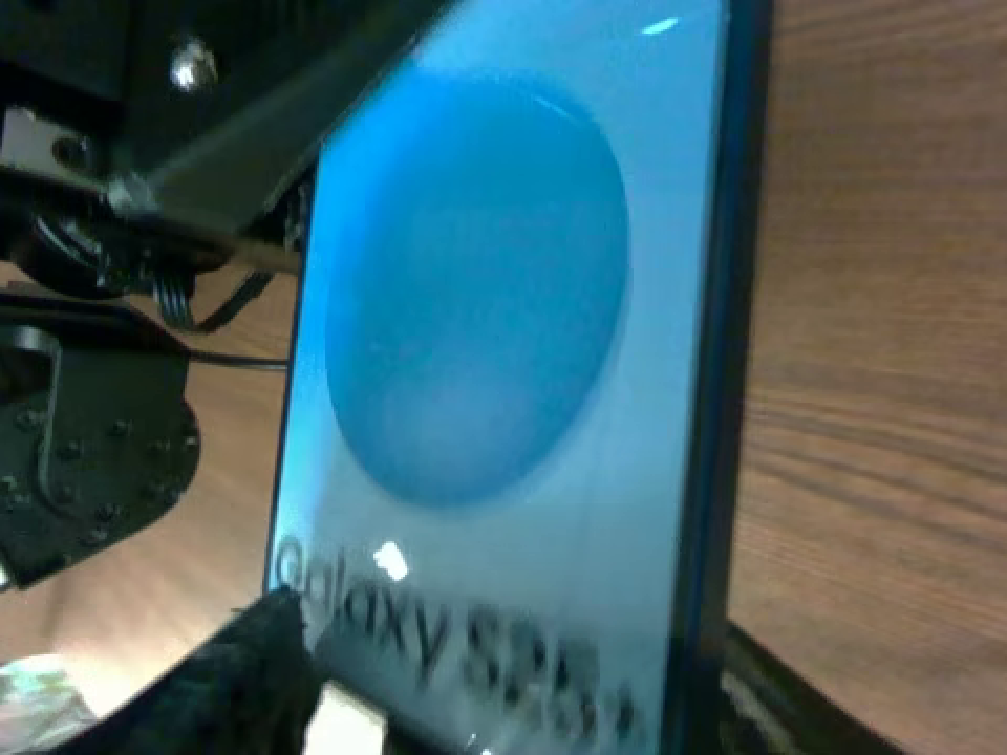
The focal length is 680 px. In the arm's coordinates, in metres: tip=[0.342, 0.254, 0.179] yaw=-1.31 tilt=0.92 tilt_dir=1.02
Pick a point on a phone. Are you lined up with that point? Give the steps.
Phone: at (506, 479)
Going straight down, the gripper lands at: (491, 624)
Gap right in the image ≈ 0.015 m
Gap up in the image ≈ 0.020 m
Image right, in the arm's axes = (cos(yaw), sin(yaw)) = (cos(-1.31), sin(-1.31)) = (0.258, -0.966)
Image up, in the arm's axes = (-sin(yaw), cos(yaw)) = (0.966, 0.258)
Move = gap right * image right + gap up * image up = 0.015 * (0.258, -0.966) + 0.020 * (0.966, 0.258) = (0.023, -0.009) m
Goal = tip + move = (0.342, 0.254) + (0.023, -0.009) = (0.365, 0.245) m
Distance to move = sqrt(0.023^2 + (-0.009)^2) = 0.025 m
Lined up (within 0.02 m)? 0.025 >= 0.02, so no
